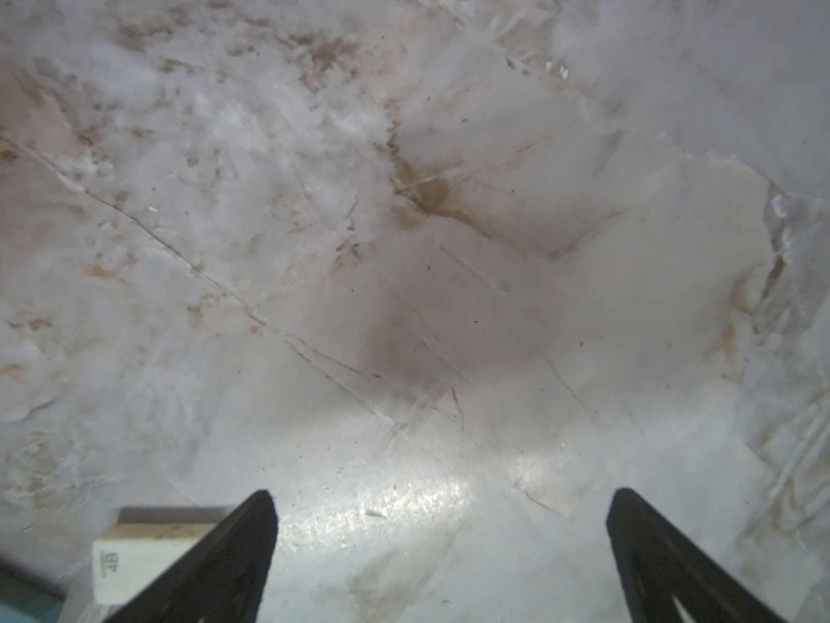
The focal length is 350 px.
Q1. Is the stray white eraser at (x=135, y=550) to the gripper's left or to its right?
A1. Left.

